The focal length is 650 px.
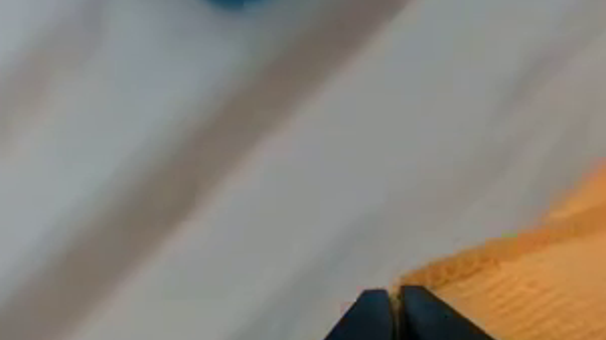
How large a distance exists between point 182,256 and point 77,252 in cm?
4.4

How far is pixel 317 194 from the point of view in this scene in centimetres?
20.3

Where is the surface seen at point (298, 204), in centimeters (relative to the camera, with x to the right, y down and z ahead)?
(-0.1, 1.1, 20.4)

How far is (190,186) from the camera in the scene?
8.81 inches

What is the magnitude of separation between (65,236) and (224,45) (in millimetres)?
90

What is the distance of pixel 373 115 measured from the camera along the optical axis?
207mm

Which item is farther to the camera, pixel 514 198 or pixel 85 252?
pixel 85 252

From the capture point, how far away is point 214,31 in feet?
0.821

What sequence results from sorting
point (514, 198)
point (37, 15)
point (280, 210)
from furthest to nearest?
point (37, 15) > point (280, 210) > point (514, 198)

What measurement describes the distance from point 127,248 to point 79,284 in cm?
2.1

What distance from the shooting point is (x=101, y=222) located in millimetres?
233

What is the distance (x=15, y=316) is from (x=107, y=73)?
9.9 centimetres

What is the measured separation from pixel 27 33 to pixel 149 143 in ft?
0.331

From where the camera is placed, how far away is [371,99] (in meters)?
0.210

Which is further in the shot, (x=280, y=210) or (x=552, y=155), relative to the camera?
(x=280, y=210)

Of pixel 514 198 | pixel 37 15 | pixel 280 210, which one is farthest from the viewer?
pixel 37 15

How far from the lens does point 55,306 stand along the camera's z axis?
226mm

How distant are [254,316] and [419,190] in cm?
6.2

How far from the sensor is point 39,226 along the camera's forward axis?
24.4 cm

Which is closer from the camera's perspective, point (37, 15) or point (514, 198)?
point (514, 198)

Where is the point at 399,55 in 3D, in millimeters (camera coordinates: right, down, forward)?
(31, -37, 213)

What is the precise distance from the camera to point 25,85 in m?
0.281

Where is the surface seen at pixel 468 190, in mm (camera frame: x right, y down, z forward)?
(47, 6, 184)
